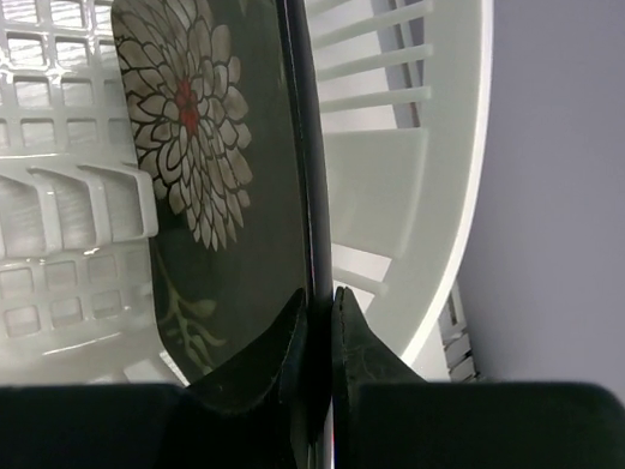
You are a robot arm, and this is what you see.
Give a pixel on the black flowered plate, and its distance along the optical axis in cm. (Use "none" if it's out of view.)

(197, 161), 21.1cm

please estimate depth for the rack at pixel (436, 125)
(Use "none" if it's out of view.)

24.6cm

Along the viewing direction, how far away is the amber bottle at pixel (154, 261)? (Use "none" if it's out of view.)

none

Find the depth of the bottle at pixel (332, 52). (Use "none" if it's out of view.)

none

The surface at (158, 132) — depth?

24.7cm

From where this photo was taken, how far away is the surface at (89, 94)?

27.9cm

